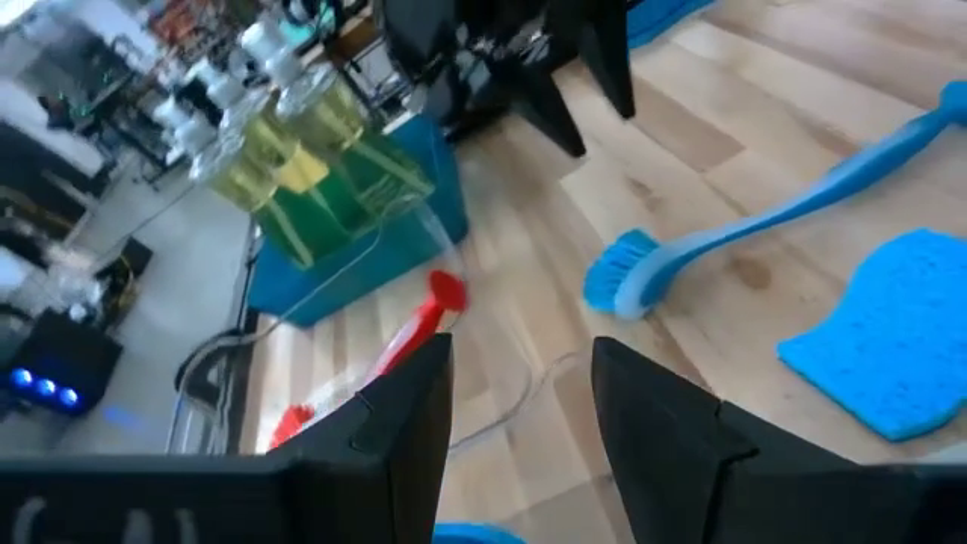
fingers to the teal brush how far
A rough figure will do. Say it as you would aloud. Twenty-five centimetres.
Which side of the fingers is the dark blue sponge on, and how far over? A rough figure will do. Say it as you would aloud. Right: eighteen centimetres.
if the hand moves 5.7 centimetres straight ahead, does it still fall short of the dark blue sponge Yes.
